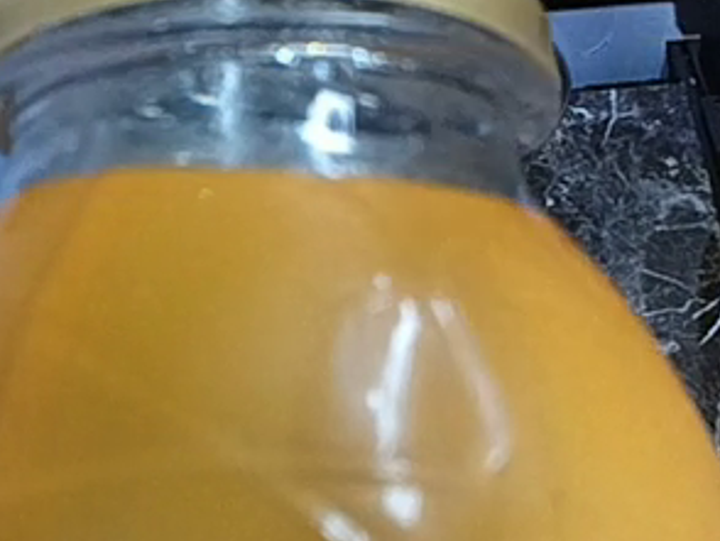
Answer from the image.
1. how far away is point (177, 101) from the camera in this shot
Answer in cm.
Somewhere near 6.1cm.
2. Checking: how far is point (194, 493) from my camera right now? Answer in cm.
Roughly 4.8cm from the viewpoint.
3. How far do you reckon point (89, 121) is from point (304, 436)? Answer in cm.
It comes to 3.0cm.
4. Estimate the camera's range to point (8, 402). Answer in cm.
Looks like 5.1cm.
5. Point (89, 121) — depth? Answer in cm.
Somewhere near 6.2cm.
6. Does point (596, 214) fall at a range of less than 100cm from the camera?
yes
